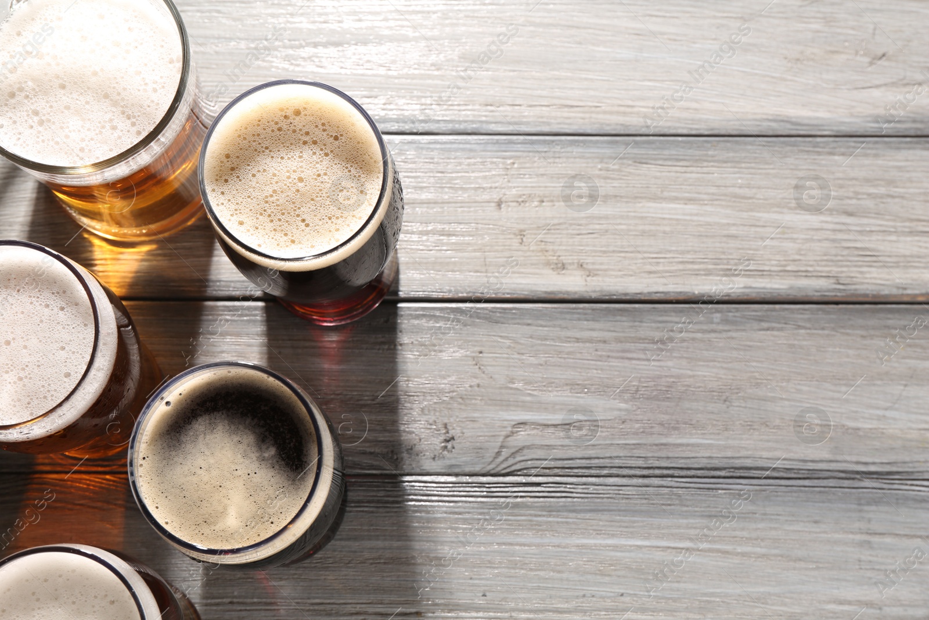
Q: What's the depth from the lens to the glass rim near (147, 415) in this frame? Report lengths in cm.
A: 44.1
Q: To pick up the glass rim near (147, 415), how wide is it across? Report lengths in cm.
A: 8.5
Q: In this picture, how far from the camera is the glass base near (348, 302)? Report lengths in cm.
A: 51.2
